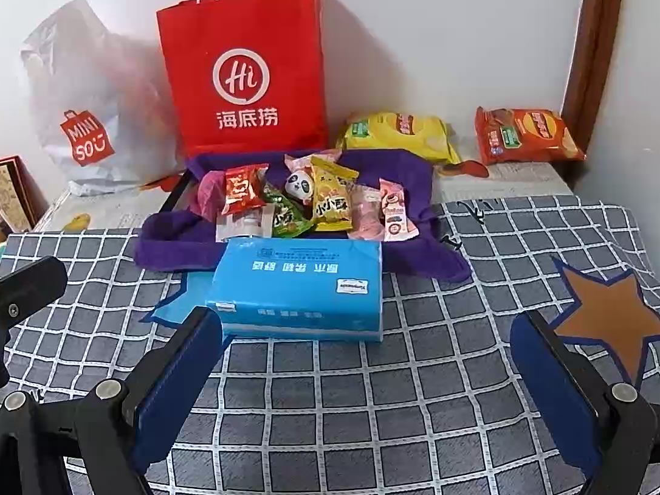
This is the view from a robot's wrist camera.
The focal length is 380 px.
In reality, the blue box at x=269, y=287 is 9.3 cm wide.
The distance from the camera to the blue box at x=269, y=287 is 31.3 cm.
The Euclidean distance from the grey checked cloth at x=330, y=460 to the blue box at x=269, y=287 measures 15.4 cm.
